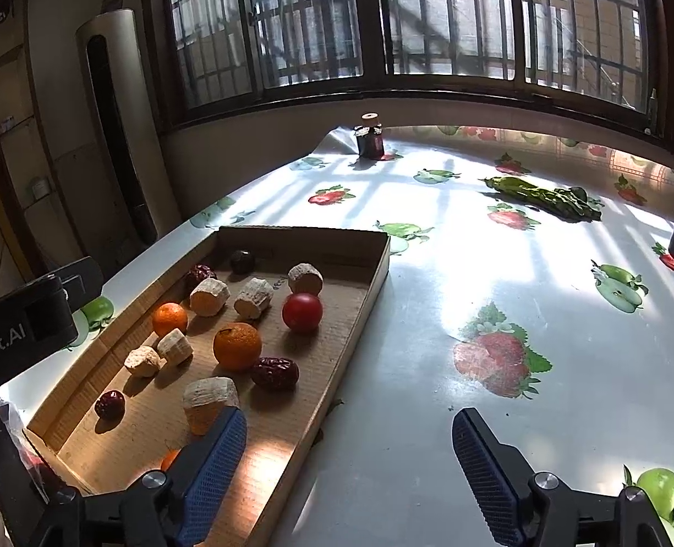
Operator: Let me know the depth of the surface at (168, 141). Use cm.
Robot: 179.6 cm
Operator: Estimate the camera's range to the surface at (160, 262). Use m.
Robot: 0.384 m
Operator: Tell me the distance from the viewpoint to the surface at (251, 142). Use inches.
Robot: 63.0 in
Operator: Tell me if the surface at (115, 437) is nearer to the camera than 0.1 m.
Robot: no
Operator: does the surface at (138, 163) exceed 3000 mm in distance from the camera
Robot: no
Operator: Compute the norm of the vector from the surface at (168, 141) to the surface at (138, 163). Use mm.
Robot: 299 mm
